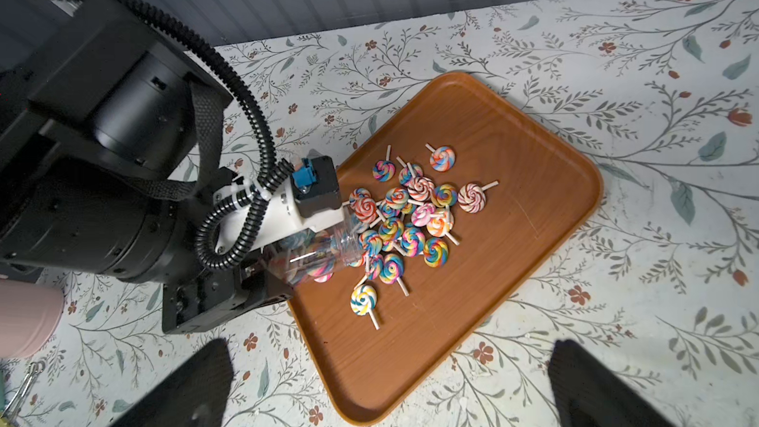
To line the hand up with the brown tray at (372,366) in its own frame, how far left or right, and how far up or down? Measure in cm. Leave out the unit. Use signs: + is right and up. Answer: (-2.2, -18.9)
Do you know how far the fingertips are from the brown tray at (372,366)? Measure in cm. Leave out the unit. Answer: 22.9
